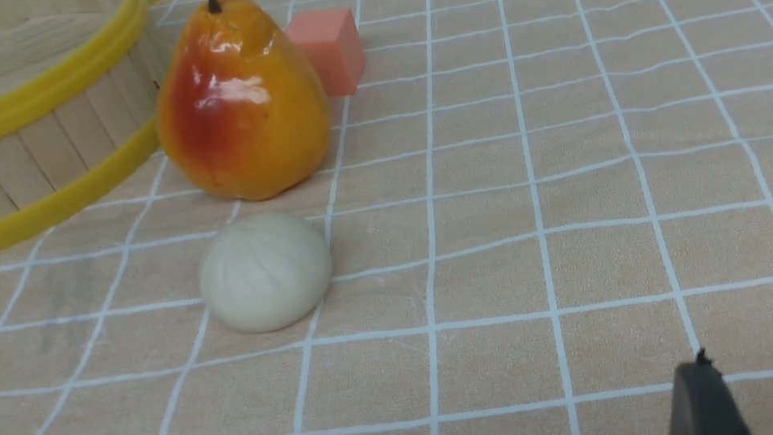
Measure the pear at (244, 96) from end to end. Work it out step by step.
Physical size ≈ 8.0 cm
Edges: (185, 175), (290, 37)
Size in pixels = √((290 − 185)² + (175 − 37)²) = 173 px
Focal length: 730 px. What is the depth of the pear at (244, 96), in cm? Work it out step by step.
Distance from the camera = focal length × physical size ÷ size in pixels = 730 × 8.0 ÷ 173 = 33.8 cm
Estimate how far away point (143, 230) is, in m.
0.361
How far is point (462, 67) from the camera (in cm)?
43.2
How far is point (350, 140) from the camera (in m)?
0.392
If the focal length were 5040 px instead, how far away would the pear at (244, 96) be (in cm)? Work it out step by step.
Distance from the camera = focal length × physical size ÷ size in pixels = 5040 × 8.0 ÷ 173 = 233.1 cm
